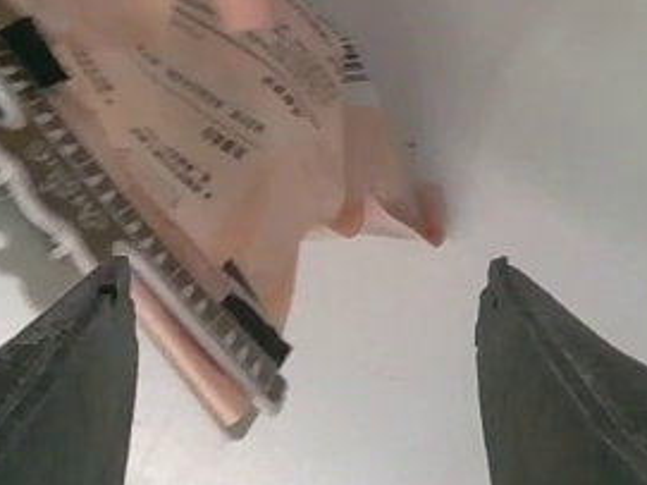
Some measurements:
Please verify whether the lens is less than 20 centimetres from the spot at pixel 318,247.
no
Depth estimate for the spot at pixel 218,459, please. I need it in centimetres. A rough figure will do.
43 centimetres
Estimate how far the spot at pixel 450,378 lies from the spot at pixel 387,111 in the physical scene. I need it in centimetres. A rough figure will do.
11 centimetres
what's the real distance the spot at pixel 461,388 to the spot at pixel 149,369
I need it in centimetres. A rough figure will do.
13 centimetres
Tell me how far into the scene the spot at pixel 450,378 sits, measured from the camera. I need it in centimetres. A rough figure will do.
41 centimetres
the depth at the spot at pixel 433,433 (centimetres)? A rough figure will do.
41 centimetres
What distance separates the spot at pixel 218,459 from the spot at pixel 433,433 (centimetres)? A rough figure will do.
9 centimetres
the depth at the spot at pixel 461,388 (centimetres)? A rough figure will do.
41 centimetres
